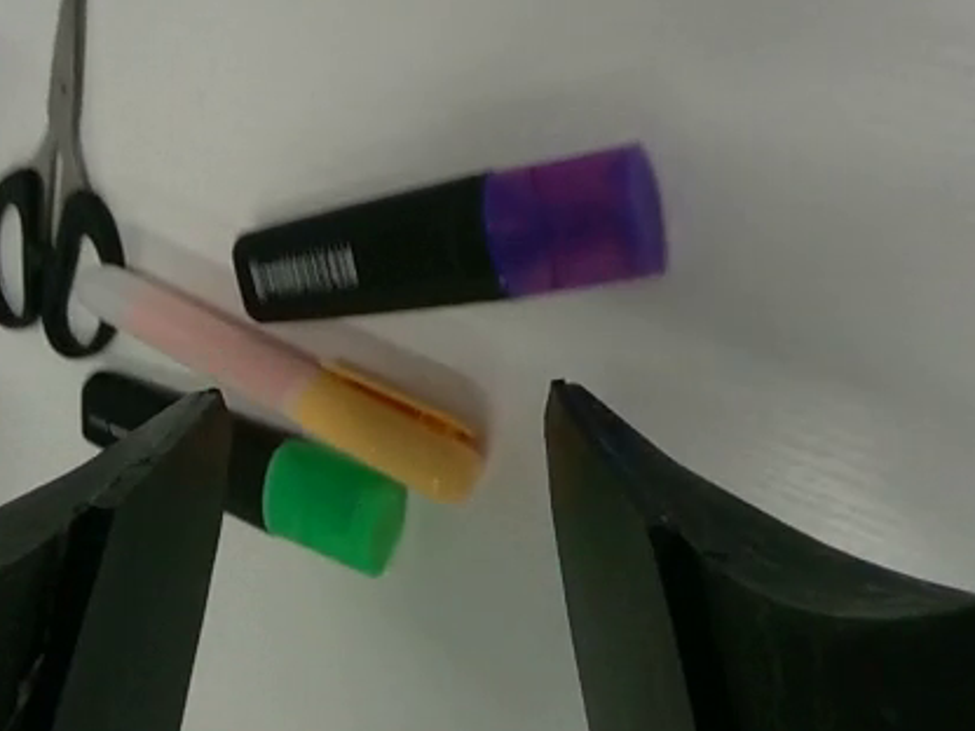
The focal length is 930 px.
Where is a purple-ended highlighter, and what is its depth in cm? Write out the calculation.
Pixel: (551, 226)
Edges: (438, 186), (460, 304)
Apparent size = √((460 - 438)² + (304 - 186)²) = 120 px
Actual size ≈ 2.5 cm
Depth = focal length × actual size / apparent size = 930 × 2.5 / 120 = 19.4 cm
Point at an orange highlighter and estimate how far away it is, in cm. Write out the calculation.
Pixel: (345, 408)
Edges: (263, 406), (292, 348)
Apparent size = √((292 - 263)² + (406 - 348)²) = 65 px
Actual size ≈ 1.6 cm
Depth = focal length × actual size / apparent size = 930 × 1.6 / 65 = 22.9 cm
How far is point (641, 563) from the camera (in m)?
0.088
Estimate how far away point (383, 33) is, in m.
0.208
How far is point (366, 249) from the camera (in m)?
0.206
